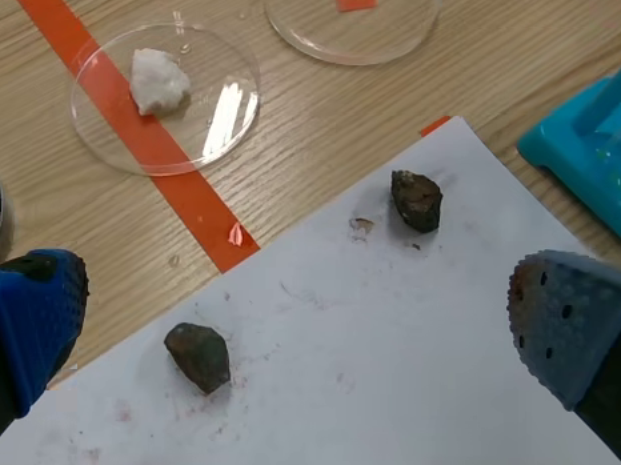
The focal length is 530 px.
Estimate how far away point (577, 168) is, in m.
0.222
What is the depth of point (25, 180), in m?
0.237
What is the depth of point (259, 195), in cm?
23.4
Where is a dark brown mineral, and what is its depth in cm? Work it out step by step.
Location: (199, 349)
Edges: (174, 327), (228, 381)
Apparent span = √((228 − 174)² + (381 − 327)²) = 76 px
True span ≈ 2.9 cm
Distance from the camera = focal length × true span ÷ apparent span = 530 × 2.9 ÷ 76 = 20.2 cm
